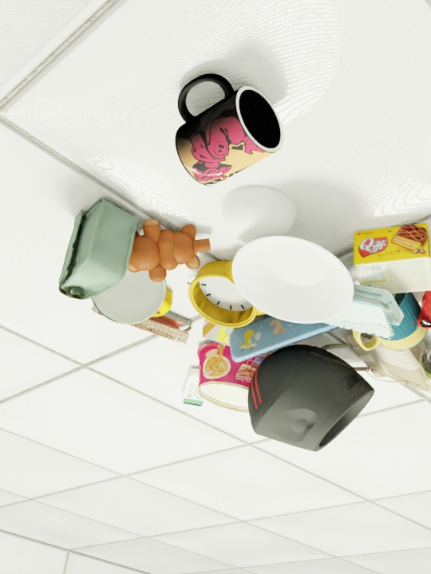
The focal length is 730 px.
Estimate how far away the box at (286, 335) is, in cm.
119.4
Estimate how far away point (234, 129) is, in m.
0.809
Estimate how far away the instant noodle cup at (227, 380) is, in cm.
138.6
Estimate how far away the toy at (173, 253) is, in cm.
108.1
